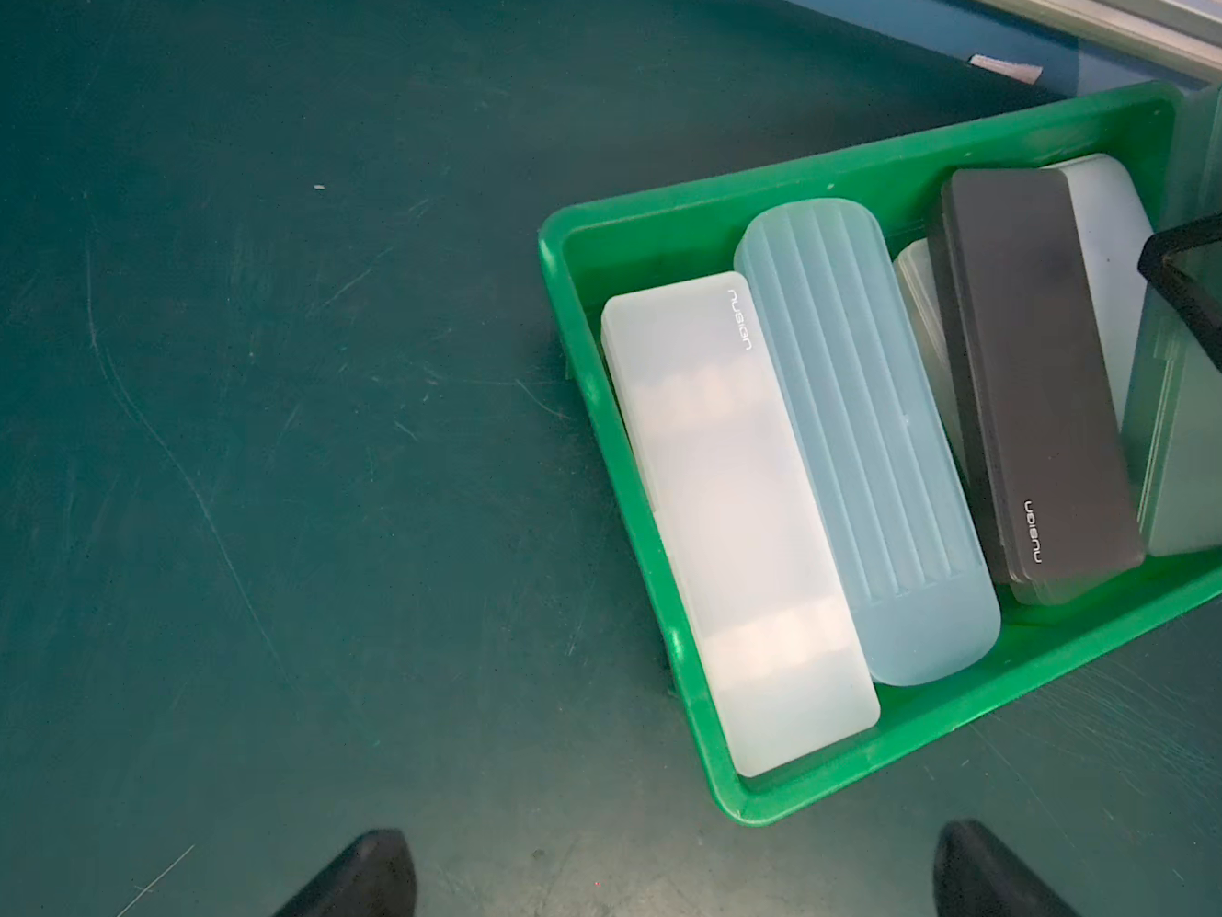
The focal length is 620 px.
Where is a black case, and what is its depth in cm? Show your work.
Position in the image: (1039, 381)
Edges: (983, 170), (1071, 596)
Size in the image = sqrt((1071 - 983)**2 + (596 - 170)**2) = 435 px
Actual size ~ 19.9 cm
Distance from the camera = focal length * actual size / size in the image = 620 * 19.9 / 435 = 28.4 cm
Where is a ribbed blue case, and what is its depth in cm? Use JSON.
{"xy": [856, 458], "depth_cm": 28.1}
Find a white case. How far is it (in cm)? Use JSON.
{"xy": [722, 507], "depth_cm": 25.7}
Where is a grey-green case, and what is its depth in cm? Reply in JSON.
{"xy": [1210, 458], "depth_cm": 30.0}
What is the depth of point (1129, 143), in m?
0.35
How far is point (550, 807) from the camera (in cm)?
27.5
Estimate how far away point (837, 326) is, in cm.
28.9
